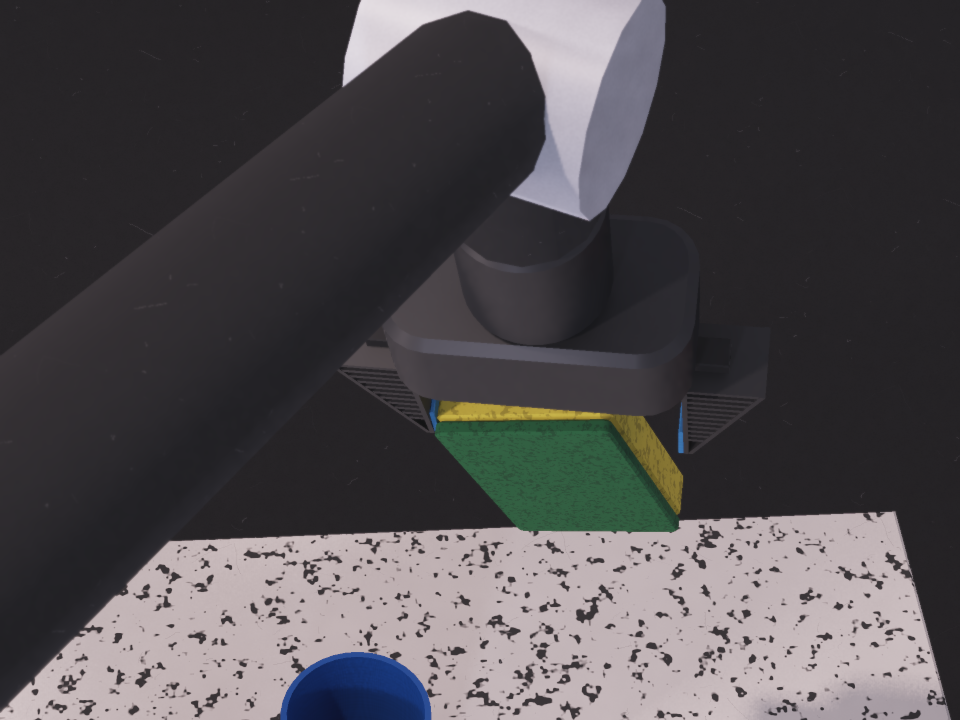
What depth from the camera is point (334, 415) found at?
244.4 cm

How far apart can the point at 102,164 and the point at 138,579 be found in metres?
1.591

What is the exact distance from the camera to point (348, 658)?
104.4cm

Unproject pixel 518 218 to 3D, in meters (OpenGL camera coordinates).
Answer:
(0.011, 0.040, -0.599)

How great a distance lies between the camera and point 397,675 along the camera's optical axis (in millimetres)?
1045

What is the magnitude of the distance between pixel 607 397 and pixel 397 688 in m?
0.391

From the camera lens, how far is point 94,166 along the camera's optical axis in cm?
272.6

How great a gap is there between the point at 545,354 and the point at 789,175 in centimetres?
211.9

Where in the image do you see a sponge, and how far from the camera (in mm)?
(565, 467), 809 mm

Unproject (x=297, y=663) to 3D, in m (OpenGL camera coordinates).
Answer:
(-0.101, -0.168, -1.174)

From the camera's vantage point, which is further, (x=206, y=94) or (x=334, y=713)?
(x=206, y=94)

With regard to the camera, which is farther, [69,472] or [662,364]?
[662,364]

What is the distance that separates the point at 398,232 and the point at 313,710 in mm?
629

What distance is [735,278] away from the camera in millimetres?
2617

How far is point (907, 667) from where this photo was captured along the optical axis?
3.883 feet

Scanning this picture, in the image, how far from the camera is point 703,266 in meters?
2.630

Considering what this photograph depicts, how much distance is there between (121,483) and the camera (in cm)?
38.0

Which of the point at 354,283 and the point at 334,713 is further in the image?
the point at 334,713
